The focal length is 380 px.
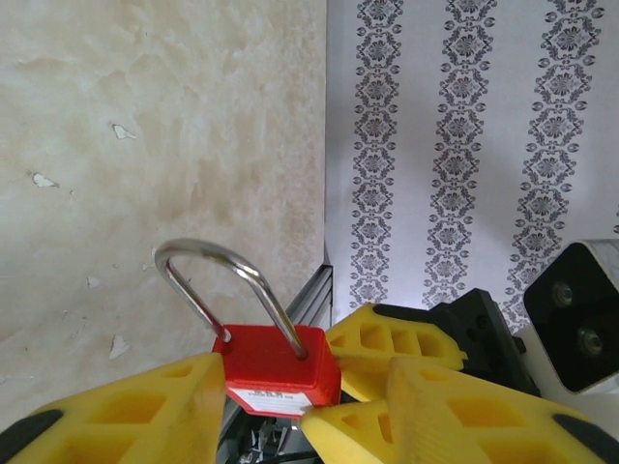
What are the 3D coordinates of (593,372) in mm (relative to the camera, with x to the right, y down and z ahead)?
(95, 45, 123)

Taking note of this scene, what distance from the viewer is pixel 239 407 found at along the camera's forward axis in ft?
1.200

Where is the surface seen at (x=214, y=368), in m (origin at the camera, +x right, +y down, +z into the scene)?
(-0.020, 0.030, 0.084)

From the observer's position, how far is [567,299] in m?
0.132

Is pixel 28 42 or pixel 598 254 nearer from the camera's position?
pixel 598 254

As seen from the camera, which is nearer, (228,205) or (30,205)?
(30,205)

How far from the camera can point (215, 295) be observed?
0.305m

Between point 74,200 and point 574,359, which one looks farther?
point 74,200

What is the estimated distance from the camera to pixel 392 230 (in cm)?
67.3

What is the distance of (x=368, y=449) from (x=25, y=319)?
0.144m

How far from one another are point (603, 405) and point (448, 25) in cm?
59.1

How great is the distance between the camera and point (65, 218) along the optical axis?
17.0 centimetres

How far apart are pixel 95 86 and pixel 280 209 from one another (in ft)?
0.871

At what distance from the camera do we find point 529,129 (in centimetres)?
57.2

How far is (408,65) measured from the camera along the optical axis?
1.960ft

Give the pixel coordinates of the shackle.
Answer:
[208,253]

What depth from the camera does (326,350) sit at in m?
0.127

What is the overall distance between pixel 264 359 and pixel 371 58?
0.600 m
